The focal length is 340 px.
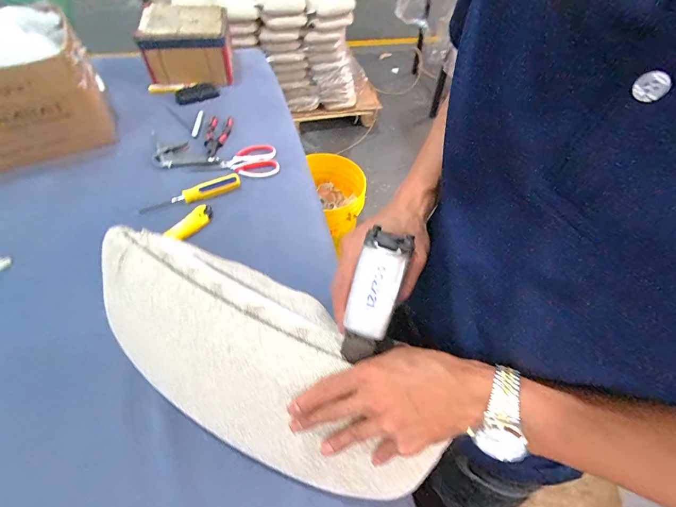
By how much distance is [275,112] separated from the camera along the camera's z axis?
114.3cm

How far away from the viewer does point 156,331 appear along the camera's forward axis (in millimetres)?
396

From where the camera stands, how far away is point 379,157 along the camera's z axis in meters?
2.039

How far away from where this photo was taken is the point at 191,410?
16.65 inches

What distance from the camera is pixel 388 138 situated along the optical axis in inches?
82.90

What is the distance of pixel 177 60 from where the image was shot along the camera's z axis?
88.1 cm

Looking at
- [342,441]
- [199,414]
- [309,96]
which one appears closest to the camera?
[342,441]

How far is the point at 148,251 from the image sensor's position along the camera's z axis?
38.5 centimetres

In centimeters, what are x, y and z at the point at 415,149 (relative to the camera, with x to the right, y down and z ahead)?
(48.0, -64.0, 209.4)

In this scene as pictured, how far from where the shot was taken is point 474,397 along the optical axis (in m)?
0.259

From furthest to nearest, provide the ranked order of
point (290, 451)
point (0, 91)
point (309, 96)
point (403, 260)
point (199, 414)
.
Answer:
point (309, 96), point (0, 91), point (199, 414), point (290, 451), point (403, 260)

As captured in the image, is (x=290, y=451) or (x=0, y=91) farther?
(x=0, y=91)

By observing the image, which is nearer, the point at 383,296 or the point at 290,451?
the point at 383,296

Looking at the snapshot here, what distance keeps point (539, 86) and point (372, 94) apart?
7.063 ft

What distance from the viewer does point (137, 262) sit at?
0.384 metres

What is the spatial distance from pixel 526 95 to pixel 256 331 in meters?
0.319

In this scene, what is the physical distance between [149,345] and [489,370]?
1.242 ft

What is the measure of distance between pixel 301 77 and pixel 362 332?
1.865m

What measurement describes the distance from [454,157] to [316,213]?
21.46 inches

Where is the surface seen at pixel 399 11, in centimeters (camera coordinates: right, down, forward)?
(36.2, -142.7, 200.3)

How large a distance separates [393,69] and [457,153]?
2.567 meters

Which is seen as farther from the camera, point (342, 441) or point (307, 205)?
point (307, 205)

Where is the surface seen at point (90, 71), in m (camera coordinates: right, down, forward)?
(-0.490, -0.360, 0.673)
